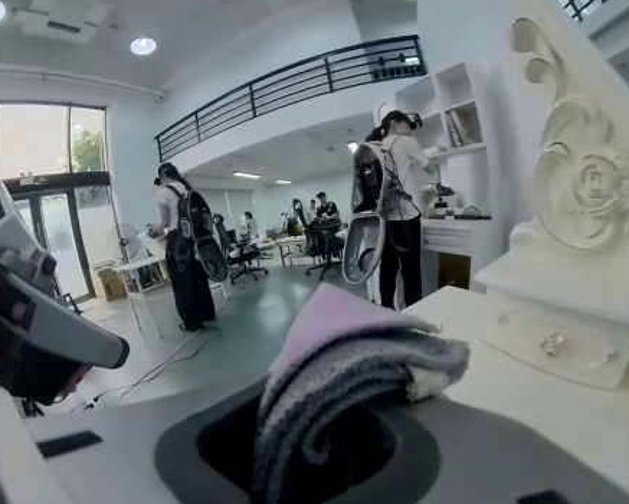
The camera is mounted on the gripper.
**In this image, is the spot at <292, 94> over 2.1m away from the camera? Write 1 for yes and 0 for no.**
1

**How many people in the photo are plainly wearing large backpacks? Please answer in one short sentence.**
Two people are wearing large backpacks.

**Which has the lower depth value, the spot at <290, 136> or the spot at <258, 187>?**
the spot at <290, 136>

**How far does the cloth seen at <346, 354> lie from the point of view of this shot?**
0.07m

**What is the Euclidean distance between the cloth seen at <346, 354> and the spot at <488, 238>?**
1.62m

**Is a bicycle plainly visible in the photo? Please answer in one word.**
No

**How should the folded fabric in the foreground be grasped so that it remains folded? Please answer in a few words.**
Gently, holding all layers together.

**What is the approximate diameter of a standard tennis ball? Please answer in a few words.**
About 6.7 centimetres

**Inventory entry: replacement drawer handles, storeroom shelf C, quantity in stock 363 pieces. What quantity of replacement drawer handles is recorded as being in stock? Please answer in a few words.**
363 pieces

